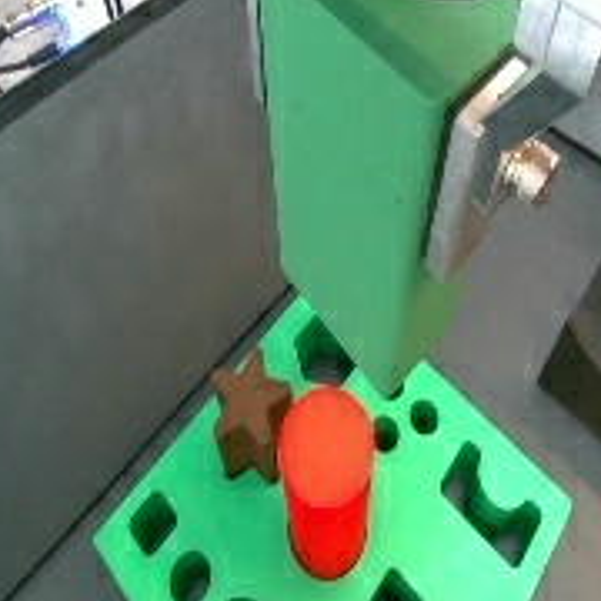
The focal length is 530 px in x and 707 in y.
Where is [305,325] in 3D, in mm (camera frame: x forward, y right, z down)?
(421, 4, 15)

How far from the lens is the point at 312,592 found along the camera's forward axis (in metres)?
0.335

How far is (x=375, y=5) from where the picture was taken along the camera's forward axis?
120 millimetres

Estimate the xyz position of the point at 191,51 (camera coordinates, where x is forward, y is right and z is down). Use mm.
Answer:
(436, -91, -157)

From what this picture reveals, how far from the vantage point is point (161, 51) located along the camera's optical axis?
424 millimetres

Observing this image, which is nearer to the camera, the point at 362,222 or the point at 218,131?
the point at 362,222

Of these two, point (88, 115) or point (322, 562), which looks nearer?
point (322, 562)

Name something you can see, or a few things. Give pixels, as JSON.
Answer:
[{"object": "board", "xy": [161, 549]}]

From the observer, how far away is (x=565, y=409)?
430 mm

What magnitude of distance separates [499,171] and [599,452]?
0.379m

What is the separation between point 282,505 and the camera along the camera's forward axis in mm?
360

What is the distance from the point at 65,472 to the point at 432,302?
33.2 cm

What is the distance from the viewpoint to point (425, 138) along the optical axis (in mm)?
112

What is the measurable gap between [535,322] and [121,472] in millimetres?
369

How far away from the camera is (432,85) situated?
4.20 inches

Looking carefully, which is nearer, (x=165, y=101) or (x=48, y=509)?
(x=48, y=509)

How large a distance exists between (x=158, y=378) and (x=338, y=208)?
0.311 m

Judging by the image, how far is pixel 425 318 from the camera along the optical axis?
0.575ft
